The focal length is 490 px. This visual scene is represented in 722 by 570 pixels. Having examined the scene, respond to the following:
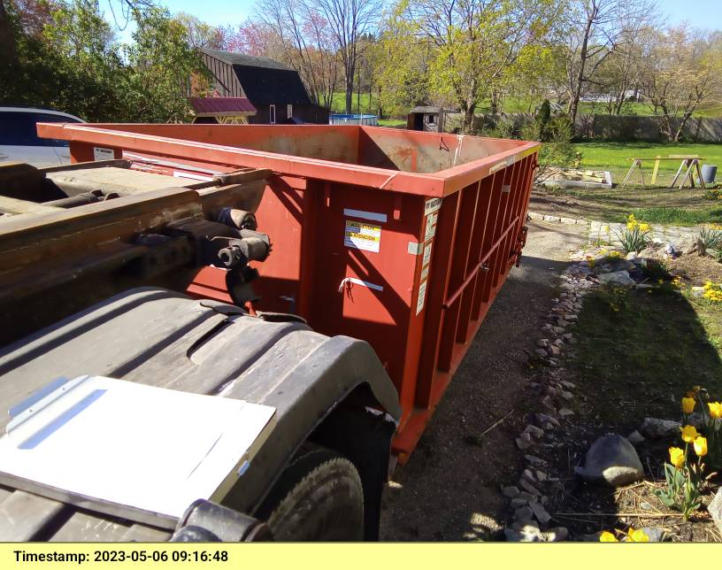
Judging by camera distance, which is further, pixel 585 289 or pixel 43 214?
pixel 585 289

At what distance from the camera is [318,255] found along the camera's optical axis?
117 inches

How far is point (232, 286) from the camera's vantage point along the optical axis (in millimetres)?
2113

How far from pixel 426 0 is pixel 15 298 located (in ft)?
62.0

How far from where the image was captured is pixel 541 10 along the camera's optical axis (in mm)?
15789

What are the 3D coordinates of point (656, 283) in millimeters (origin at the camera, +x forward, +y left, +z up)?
(7180, -4316, 19)

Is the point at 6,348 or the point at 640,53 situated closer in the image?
the point at 6,348

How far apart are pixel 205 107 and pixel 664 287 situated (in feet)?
71.3

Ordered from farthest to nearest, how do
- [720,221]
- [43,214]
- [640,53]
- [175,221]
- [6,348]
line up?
[640,53] → [720,221] → [175,221] → [43,214] → [6,348]

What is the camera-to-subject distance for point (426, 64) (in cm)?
1844

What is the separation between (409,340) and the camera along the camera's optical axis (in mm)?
2877

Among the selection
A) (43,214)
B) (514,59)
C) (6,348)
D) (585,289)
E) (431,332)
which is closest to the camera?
(6,348)

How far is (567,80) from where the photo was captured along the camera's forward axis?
116ft

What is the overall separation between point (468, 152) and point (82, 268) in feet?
19.0

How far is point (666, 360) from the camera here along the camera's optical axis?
5141mm

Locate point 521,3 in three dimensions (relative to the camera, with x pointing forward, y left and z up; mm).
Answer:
(15711, -5141, 8992)

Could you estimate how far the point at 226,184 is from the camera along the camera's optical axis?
2.38 meters

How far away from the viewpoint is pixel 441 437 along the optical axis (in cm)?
379

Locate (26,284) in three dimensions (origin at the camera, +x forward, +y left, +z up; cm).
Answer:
(136, 92, 0)

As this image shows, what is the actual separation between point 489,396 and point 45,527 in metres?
3.97

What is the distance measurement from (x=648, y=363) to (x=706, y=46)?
55297mm

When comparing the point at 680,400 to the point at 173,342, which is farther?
the point at 680,400

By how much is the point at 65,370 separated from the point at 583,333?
18.8 feet
